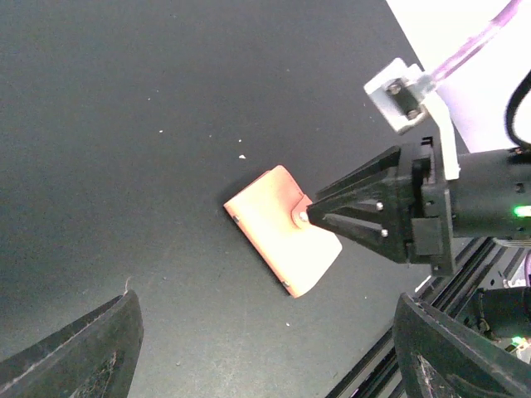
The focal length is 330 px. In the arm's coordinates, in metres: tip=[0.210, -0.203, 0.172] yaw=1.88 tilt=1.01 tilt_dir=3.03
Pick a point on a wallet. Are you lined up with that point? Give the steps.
Wallet: pixel (299, 250)
Going straight down, the gripper lands at: (140, 334)
Gap right in the image ≈ 0.125 m
Gap up in the image ≈ 0.075 m
Image right, in the arm's axes = (cos(yaw), sin(yaw)) = (cos(1.88), sin(1.88)) = (-0.304, 0.953)
Image up, in the arm's axes = (-sin(yaw), cos(yaw)) = (-0.953, -0.304)
Move = gap right × image right + gap up × image up = 0.125 × (-0.304, 0.953) + 0.075 × (-0.953, -0.304) = (-0.109, 0.096) m
New position = tip + move = (0.210, -0.203) + (-0.109, 0.096) = (0.101, -0.107) m
Length of the move = √((-0.109)² + 0.096²) = 0.145 m
Lined up (within 0.02 m)? 0.145 ≥ 0.02, so no
